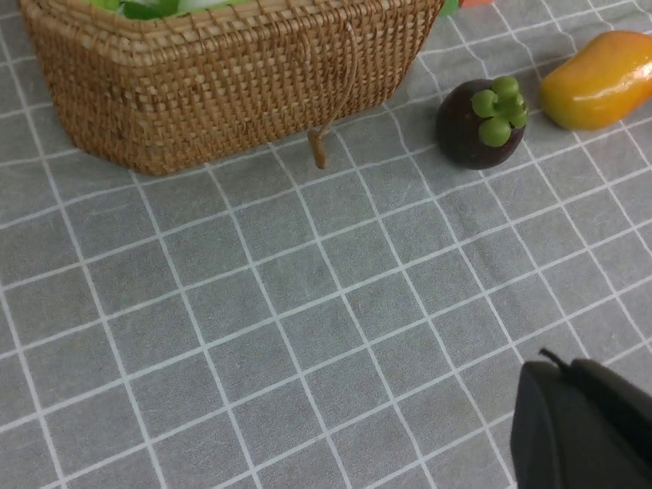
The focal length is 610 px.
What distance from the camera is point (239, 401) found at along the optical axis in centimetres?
37.0

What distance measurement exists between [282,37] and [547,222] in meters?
0.26

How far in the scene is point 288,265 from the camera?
41.1 cm

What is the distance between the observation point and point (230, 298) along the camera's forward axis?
393 mm

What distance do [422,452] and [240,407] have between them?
0.384 ft

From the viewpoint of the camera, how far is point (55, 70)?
34.7 centimetres

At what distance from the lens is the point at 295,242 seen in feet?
1.37

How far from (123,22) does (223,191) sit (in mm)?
139

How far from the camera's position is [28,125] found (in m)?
0.41

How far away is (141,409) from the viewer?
14.00 inches

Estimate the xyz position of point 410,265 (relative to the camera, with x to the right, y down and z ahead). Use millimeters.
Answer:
(60, 15, 432)

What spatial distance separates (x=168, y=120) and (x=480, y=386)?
26.2 cm

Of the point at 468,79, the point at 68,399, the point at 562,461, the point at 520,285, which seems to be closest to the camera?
the point at 562,461

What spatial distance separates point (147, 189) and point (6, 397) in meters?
0.15

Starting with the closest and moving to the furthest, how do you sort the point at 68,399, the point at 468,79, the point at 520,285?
the point at 68,399 → the point at 520,285 → the point at 468,79

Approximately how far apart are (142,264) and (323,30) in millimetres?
181

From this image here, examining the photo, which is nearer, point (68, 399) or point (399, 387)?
point (68, 399)

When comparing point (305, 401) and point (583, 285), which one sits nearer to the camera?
point (305, 401)

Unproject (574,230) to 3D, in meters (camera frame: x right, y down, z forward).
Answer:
(0.192, -0.011, 0.477)

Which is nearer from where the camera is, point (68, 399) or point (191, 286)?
point (68, 399)

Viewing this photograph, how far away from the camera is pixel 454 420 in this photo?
15.61 inches

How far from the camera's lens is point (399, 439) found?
0.38 meters

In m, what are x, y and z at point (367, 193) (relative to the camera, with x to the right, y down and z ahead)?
(0.030, -0.037, 0.446)
